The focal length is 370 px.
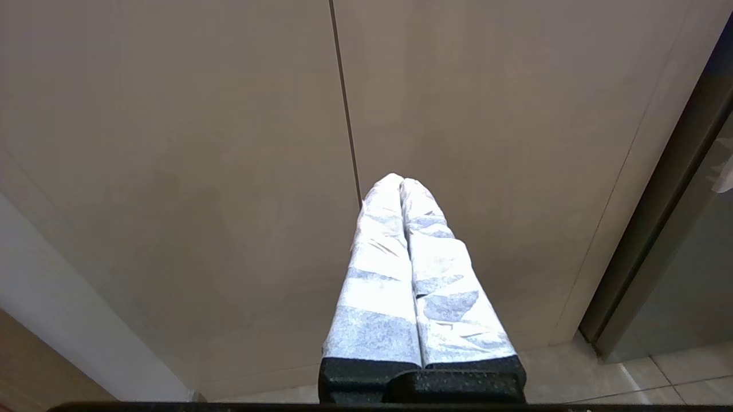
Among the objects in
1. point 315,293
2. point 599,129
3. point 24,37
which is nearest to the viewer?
point 24,37

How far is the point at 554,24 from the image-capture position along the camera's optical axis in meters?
0.481

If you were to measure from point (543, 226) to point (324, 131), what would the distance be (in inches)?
18.55

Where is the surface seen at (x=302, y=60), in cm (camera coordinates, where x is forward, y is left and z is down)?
(47.3, 7.9, -18.9)

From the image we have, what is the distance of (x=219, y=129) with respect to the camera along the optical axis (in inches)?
20.41

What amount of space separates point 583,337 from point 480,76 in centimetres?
87.3

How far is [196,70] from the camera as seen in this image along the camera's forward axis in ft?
1.525

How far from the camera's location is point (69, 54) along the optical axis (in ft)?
1.424

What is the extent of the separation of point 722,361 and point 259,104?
1278 mm

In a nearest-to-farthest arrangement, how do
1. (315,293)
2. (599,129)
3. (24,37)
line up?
(24,37) → (599,129) → (315,293)

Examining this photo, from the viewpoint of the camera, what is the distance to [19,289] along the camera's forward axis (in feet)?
1.838

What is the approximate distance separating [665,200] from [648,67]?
0.283 meters

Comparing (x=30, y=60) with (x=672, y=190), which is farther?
(x=672, y=190)

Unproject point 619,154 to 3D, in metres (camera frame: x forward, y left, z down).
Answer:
(0.635, -0.438, -0.095)

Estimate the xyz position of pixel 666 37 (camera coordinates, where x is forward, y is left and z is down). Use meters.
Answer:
(0.512, -0.419, -0.238)

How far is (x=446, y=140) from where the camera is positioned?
575 mm

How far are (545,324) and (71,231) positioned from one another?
1.045 meters

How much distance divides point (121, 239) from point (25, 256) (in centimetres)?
12.6

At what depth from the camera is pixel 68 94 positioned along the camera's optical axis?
18.20 inches

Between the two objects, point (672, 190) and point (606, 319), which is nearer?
point (672, 190)

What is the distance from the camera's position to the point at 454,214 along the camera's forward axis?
0.677 m

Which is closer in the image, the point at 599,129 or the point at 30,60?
the point at 30,60

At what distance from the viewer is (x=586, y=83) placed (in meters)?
0.542
